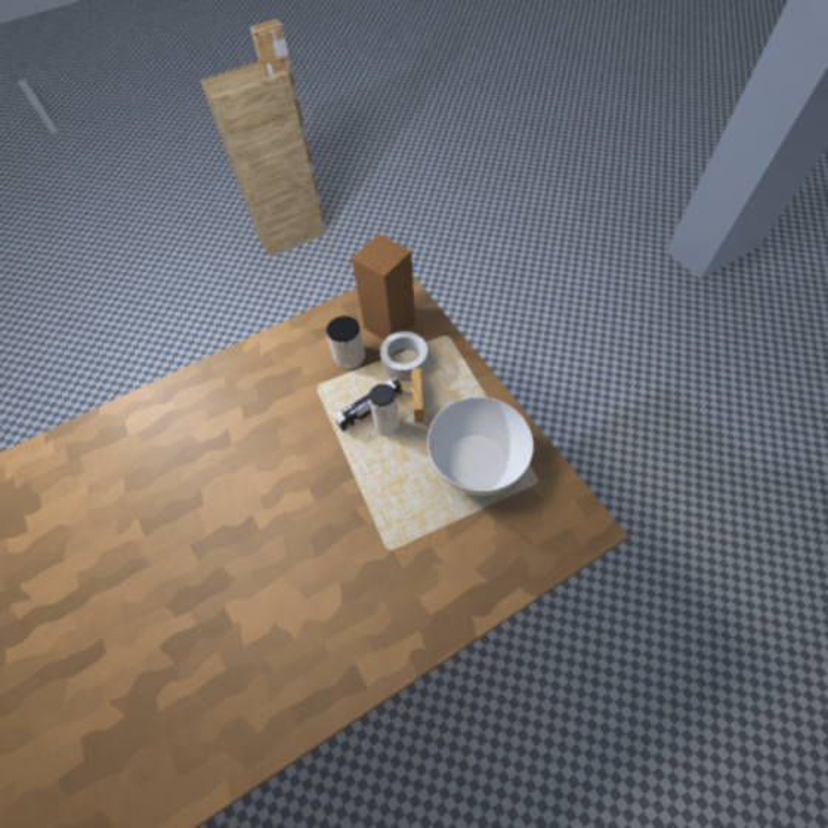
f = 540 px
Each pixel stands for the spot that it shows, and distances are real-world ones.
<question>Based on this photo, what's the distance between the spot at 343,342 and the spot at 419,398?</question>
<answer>Roughly 20.3cm.</answer>
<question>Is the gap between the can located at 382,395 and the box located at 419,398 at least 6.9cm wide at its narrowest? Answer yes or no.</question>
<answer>No.</answer>
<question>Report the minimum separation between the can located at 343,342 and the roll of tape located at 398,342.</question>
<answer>Roughly 4.2cm.</answer>
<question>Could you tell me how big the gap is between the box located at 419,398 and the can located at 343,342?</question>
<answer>Roughly 12.9cm.</answer>
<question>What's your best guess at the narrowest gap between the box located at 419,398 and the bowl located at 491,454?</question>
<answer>Roughly 4.8cm.</answer>
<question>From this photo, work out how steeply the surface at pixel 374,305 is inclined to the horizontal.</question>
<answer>Roughly 90 deg.</answer>
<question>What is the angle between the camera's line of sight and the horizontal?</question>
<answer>Roughly 60 deg.</answer>
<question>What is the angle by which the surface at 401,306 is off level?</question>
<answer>Roughly 90 deg.</answer>
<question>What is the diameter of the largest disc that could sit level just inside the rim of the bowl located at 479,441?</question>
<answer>Roughly 20.1cm.</answer>
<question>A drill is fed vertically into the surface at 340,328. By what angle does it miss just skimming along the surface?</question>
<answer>Roughly 90 deg.</answer>
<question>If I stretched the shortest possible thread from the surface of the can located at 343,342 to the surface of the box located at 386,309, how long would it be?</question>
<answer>Roughly 4.8cm.</answer>
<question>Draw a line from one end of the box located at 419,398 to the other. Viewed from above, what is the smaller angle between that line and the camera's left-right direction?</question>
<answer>Roughly 87 deg.</answer>
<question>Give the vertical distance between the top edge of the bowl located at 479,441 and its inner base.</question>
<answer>Roughly 8.9cm.</answer>
